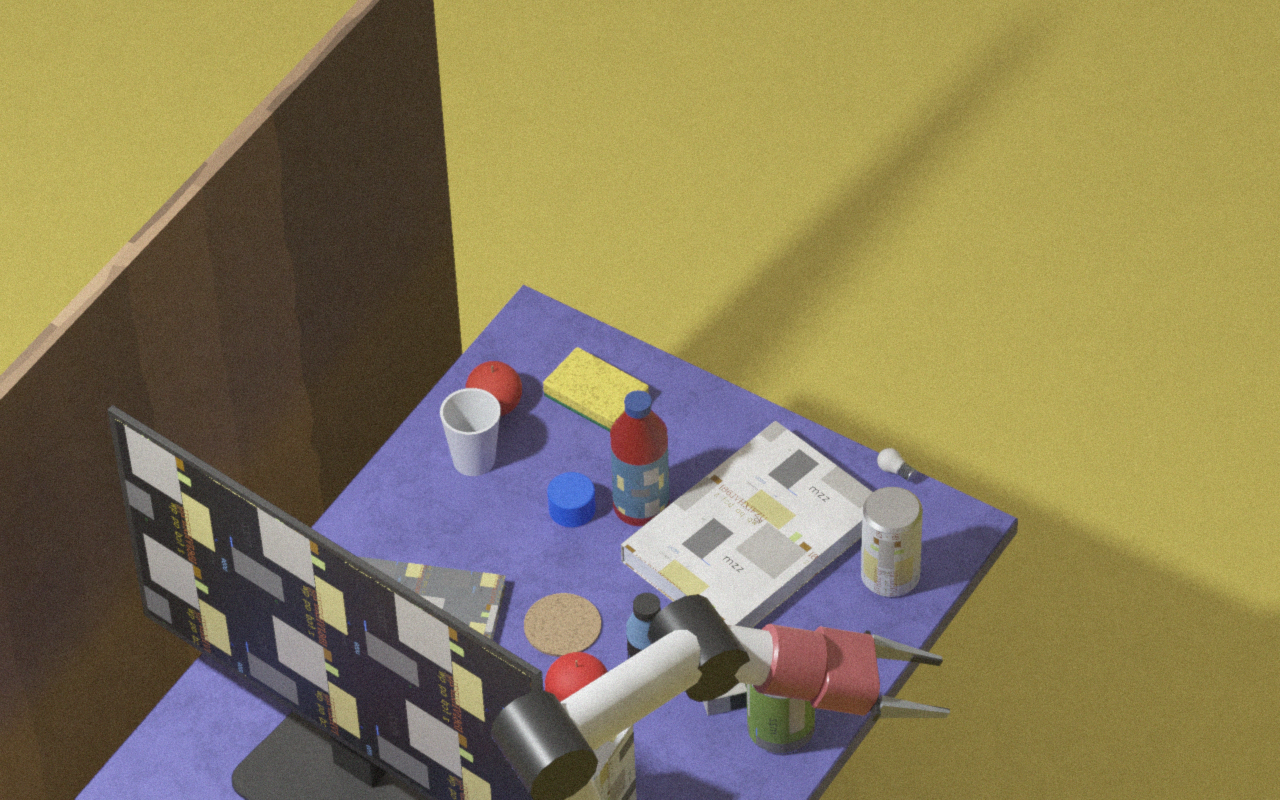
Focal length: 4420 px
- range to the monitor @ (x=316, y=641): 15 ft
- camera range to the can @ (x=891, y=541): 16 ft
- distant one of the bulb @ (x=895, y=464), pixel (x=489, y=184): Pixel (x=489, y=184)
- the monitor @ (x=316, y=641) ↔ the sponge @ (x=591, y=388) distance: 2 ft
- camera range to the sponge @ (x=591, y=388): 17 ft
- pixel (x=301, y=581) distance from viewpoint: 15 ft
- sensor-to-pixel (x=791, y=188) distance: 20 ft
